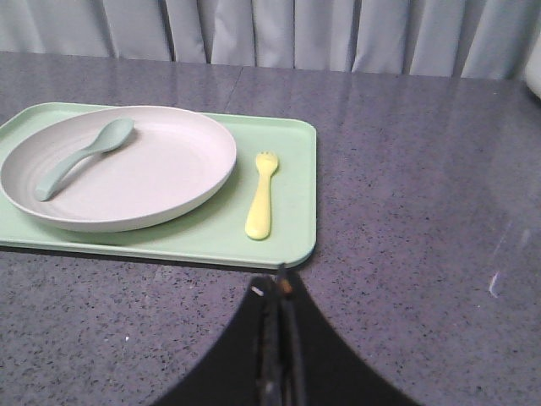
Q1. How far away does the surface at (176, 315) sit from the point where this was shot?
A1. about 302 mm

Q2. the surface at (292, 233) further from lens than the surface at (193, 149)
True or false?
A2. false

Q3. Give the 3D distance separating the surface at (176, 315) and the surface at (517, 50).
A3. about 707 mm

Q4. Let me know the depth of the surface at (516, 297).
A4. about 324 mm

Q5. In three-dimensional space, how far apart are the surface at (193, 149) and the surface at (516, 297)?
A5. about 353 mm

